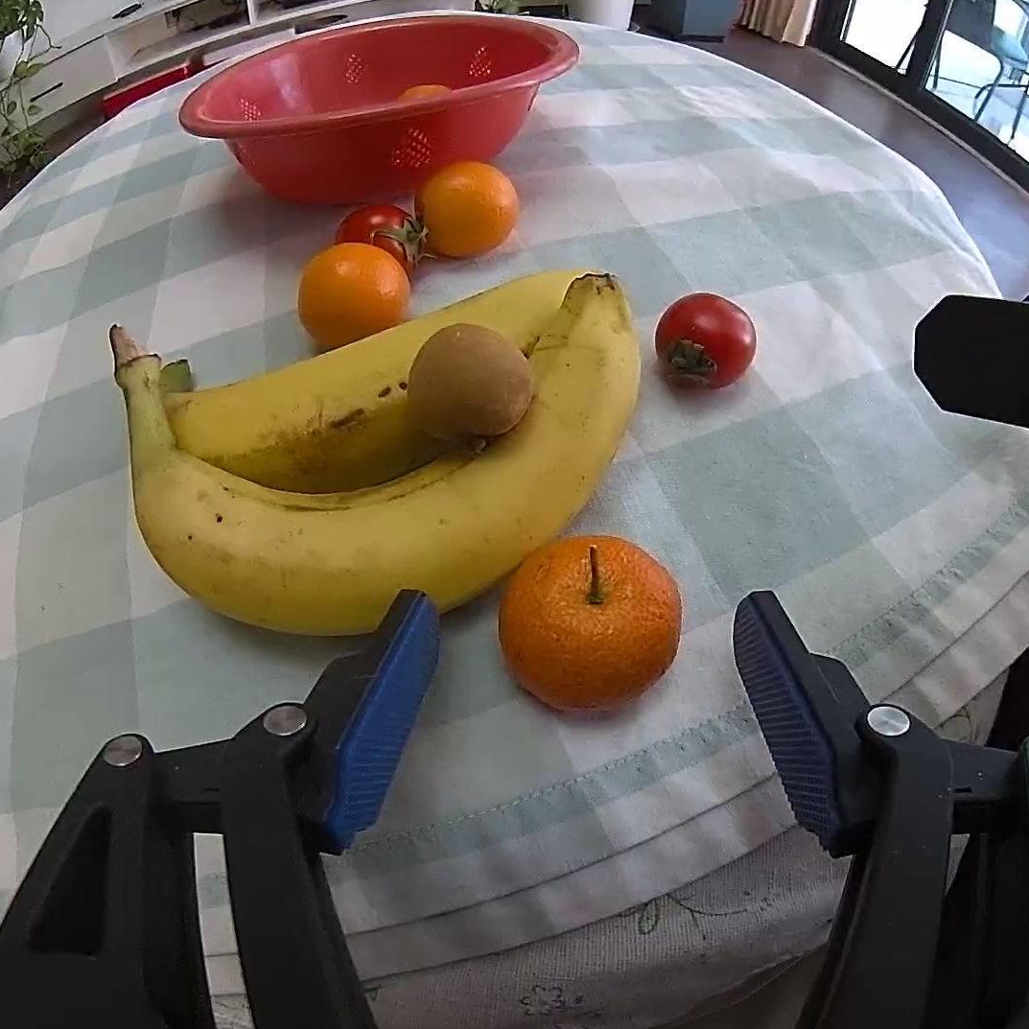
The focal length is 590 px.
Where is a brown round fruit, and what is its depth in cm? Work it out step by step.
Location: (470, 382)
Endpoints: (415, 356), (522, 417)
Span in pixels = sqrt((522 - 415)^2 + (417 - 356)^2) = 123 px
Actual span: about 2.8 cm
Depth = focal length * actual span / span in pixels = 590 * 2.8 / 123 = 13.4 cm
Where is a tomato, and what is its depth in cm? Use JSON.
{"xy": [384, 231], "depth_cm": 19.3}
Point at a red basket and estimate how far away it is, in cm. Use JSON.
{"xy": [374, 126], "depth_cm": 18.8}
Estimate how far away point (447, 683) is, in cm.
12.9
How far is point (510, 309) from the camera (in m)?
0.16
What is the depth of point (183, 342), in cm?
19.0
